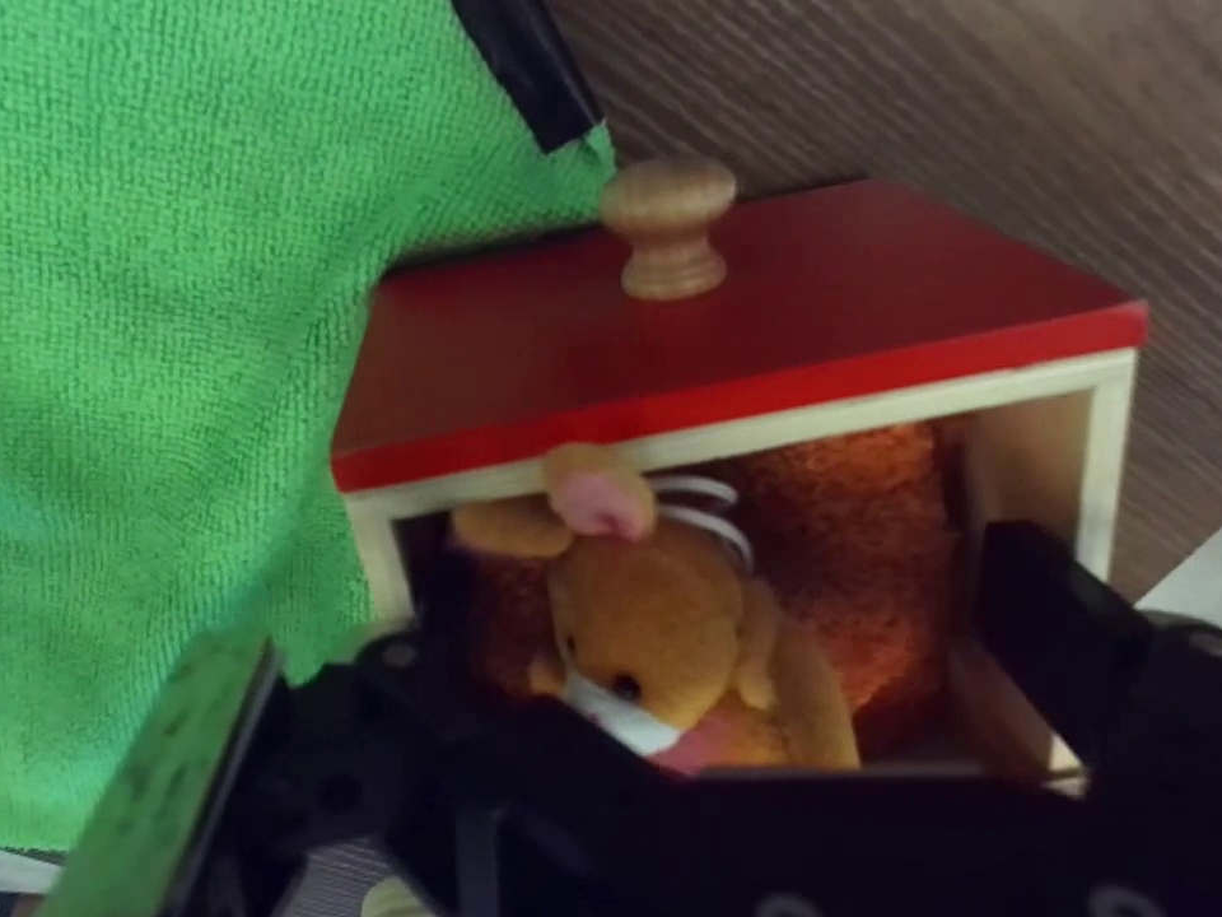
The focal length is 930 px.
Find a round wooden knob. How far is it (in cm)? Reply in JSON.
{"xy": [665, 199], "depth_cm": 15.2}
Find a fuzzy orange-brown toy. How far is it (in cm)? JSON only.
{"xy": [840, 511], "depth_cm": 17.3}
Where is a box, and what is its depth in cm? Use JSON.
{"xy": [886, 316], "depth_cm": 14.0}
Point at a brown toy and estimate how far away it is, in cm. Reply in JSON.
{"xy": [682, 660], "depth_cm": 14.3}
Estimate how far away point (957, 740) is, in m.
0.194
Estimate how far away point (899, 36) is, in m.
0.195
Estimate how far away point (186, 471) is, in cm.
23.1
